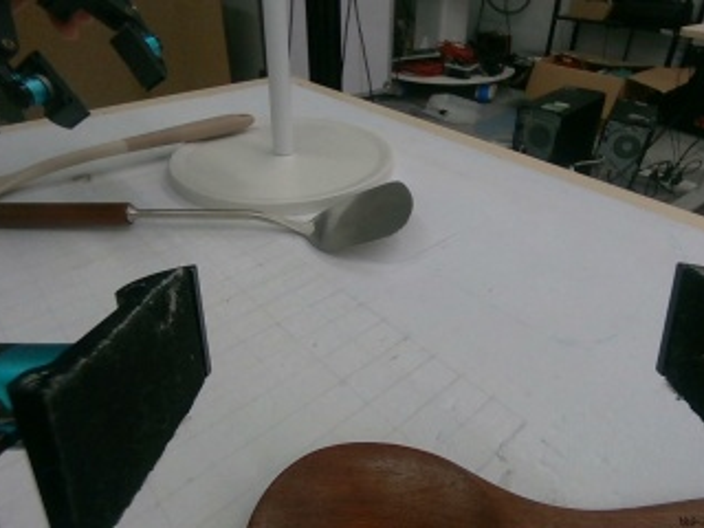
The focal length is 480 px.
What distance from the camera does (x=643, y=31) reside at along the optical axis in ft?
8.75

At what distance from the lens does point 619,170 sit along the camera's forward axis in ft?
5.13

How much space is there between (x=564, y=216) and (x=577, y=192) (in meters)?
0.05

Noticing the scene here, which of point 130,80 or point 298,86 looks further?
point 130,80

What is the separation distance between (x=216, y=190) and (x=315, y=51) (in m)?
1.24

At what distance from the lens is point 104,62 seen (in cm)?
171.3

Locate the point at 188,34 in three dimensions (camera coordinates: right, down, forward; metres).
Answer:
(-0.612, -0.864, 1.826)

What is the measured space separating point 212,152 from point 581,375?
1.227 feet

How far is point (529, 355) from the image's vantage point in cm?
25.5

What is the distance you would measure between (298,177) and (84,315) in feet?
0.66

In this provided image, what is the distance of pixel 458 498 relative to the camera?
177mm

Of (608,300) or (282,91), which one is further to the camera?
(282,91)

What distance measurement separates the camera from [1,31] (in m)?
0.28

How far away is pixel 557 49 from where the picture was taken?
10.031 ft

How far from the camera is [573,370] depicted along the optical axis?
0.25m

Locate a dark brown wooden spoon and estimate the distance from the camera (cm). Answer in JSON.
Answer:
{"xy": [394, 489], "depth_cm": 18.3}

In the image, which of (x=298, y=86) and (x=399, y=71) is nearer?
(x=298, y=86)

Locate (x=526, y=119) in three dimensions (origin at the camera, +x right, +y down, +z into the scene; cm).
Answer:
(60.6, -49.9, 161.5)
